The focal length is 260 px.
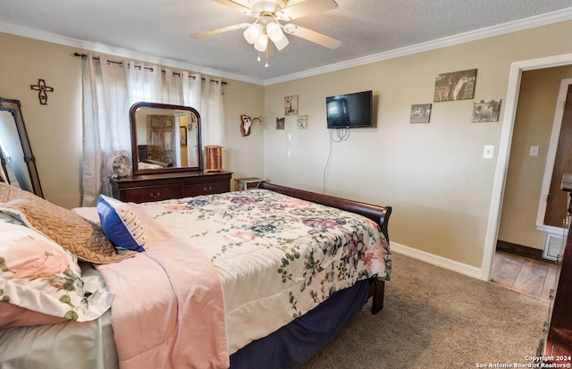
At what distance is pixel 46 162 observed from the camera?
270 cm

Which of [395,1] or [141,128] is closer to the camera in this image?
[395,1]

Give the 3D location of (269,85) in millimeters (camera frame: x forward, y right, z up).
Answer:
(4395, -279, 1673)

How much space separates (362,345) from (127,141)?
322 centimetres

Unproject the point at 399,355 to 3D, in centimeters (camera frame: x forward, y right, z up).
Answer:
(159, 69, -104)

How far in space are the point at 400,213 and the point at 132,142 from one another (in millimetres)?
3317

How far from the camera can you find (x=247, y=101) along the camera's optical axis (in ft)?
13.9

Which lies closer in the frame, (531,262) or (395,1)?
(395,1)

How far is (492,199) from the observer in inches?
95.0

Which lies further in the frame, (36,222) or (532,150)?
(532,150)

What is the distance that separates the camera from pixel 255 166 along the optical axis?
179 inches

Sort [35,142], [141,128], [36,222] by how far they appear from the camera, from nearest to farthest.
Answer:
[36,222] < [35,142] < [141,128]

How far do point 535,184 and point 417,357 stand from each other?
272 cm

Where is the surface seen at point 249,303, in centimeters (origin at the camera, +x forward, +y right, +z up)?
(113, -16, -52)

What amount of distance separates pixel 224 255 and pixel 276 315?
1.23 ft

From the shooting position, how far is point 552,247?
2.93 meters

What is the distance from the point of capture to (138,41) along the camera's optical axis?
2729 millimetres

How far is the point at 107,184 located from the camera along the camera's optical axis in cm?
305

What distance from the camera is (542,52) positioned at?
2107mm

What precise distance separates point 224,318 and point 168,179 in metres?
2.42

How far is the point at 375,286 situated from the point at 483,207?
1.43m

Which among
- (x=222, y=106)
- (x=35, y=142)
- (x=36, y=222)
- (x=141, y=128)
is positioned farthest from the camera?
(x=222, y=106)

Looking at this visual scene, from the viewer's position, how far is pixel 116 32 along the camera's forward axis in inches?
98.7
